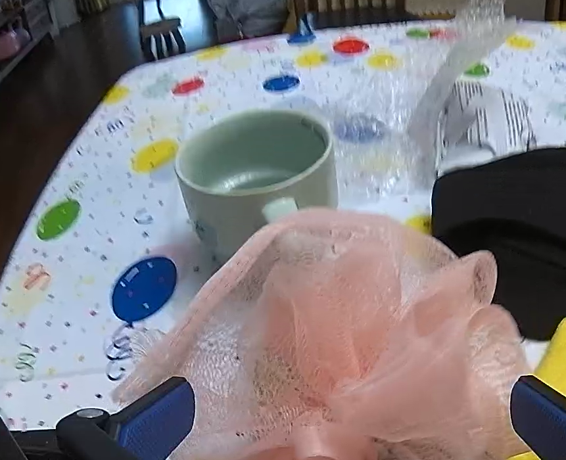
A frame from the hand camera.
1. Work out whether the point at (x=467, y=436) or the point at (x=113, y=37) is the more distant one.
In terms of distance to the camera, between the point at (x=467, y=436) and the point at (x=113, y=37) the larger belongs to the point at (x=113, y=37).
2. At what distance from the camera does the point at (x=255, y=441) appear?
The depth of the point at (x=255, y=441) is 13.6 cm.
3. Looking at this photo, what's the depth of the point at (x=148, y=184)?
The point at (x=148, y=184) sits 38.1 cm from the camera.
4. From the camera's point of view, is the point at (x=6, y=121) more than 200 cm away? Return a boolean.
true
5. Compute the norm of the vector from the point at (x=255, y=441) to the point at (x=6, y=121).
Going straight from the point at (x=255, y=441) to the point at (x=6, y=121) covers 293.7 cm.
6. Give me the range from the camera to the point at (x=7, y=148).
The point at (x=7, y=148) has a depth from the camera of 221.4 cm.
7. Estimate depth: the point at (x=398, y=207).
From where the picture was taken, the point at (x=398, y=207) is about 31.7 cm away.
